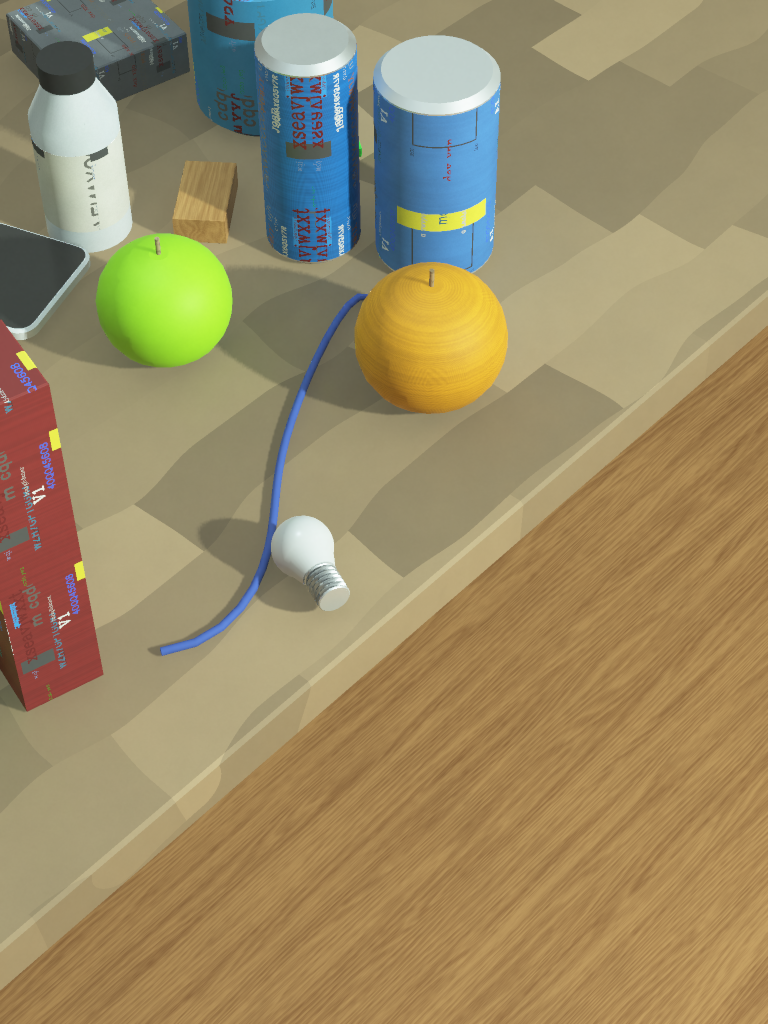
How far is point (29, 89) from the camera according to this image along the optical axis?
1231 millimetres

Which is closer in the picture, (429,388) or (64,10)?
(429,388)

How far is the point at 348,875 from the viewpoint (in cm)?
166.3

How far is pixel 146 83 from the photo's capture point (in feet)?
4.022

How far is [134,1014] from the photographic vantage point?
62.27 inches

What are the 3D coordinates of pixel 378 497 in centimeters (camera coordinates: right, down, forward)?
(-0.3, -0.7, 100.8)

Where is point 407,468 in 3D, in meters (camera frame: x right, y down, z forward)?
(0.012, -0.022, 1.021)

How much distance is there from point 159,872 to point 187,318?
2.483ft

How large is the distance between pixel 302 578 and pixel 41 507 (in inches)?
6.26

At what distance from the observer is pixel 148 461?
40.39 inches

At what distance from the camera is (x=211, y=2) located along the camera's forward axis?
1.130 metres

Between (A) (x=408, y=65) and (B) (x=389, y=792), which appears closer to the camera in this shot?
(A) (x=408, y=65)

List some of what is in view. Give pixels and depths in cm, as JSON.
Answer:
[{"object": "bulb", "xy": [310, 559], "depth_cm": 95.0}]

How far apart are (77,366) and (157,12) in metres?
0.280

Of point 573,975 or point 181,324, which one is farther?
point 573,975

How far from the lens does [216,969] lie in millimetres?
1607

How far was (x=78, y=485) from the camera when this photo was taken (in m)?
1.015

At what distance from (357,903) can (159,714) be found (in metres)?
0.763
